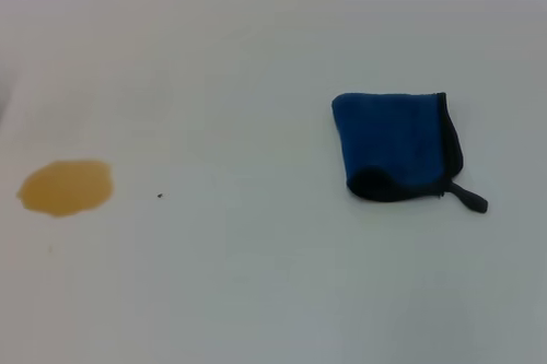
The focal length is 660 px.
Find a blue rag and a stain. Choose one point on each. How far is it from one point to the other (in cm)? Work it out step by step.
Blue rag: at (402, 149), depth ≈ 60.3 cm
Stain: at (66, 187), depth ≈ 59.8 cm
Difference in the image plane ≈ 30.2 cm
Depth difference = 60.3 - 59.8 = 0.5 cm
Distance = √(difference in the image plane² + depth difference²) = √(30.2² + 0.5²) = 30.2 cm
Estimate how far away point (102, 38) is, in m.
0.700
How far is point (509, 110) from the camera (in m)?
0.649
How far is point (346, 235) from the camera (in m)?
0.572
